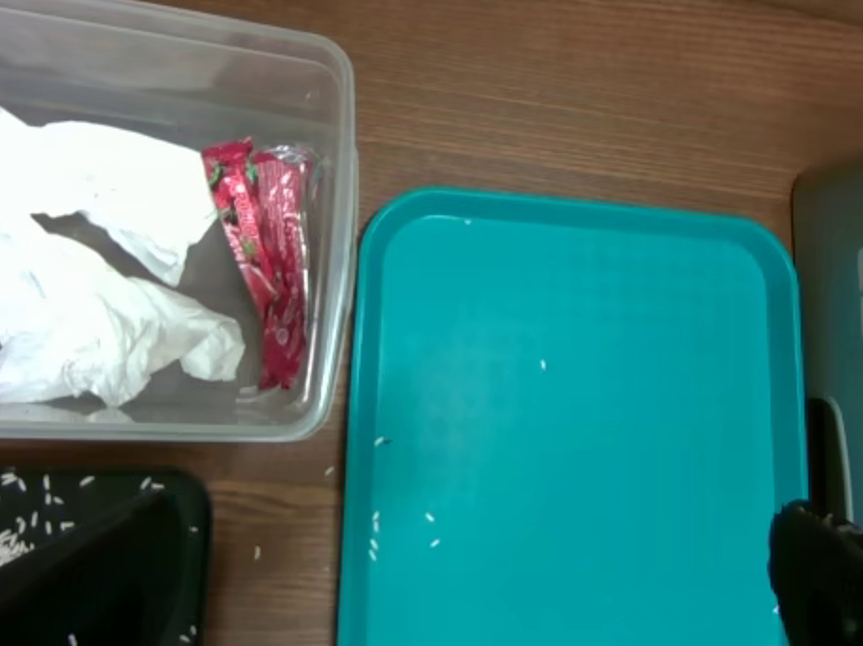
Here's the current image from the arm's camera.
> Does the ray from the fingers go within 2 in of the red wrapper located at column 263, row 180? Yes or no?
No.
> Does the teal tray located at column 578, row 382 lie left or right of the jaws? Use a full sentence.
Compared with the jaws, the teal tray located at column 578, row 382 is off to the right.
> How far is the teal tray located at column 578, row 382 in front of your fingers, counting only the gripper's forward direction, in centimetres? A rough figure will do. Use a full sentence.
The fingertips would come level with the teal tray located at column 578, row 382 after a forward move of 26 cm.
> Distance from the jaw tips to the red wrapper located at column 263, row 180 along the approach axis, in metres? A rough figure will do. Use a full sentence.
Measured along the approach axis, the fingertips are short of the red wrapper located at column 263, row 180 by 0.26 m.
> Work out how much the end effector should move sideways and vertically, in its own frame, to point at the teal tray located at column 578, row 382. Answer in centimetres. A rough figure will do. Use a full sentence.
The sideways and vertical offset from the gripper's axis to the teal tray located at column 578, row 382 is 6 cm to the right and 14 cm down.
